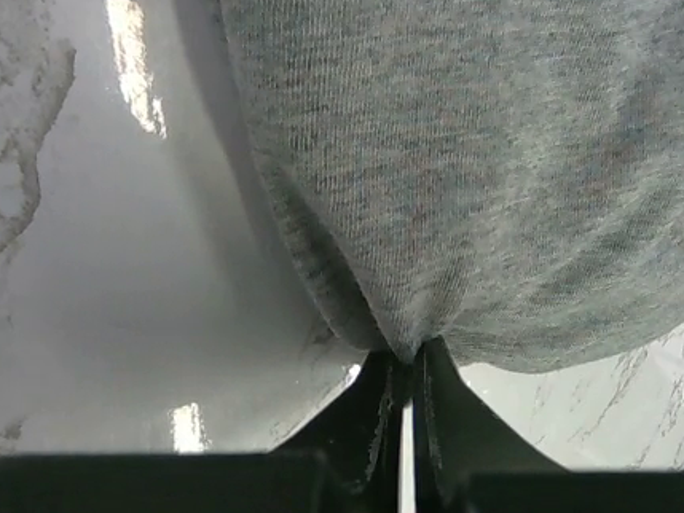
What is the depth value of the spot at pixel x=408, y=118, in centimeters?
10.8 cm
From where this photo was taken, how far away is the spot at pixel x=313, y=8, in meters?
0.093 m
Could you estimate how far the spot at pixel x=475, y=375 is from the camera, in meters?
0.180 m
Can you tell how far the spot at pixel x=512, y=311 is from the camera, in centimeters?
14.7 cm
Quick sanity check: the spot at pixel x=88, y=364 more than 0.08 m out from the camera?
yes
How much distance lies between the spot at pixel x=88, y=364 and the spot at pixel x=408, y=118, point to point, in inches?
2.7 in
